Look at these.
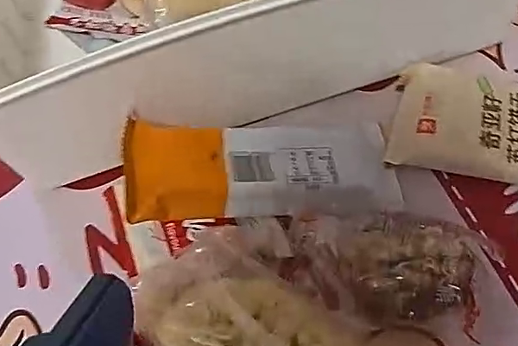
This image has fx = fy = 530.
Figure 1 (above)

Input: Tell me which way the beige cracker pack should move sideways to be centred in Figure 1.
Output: left
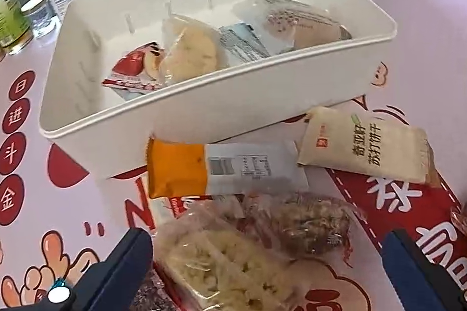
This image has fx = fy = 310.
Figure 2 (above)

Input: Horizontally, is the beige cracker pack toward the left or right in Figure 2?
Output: right
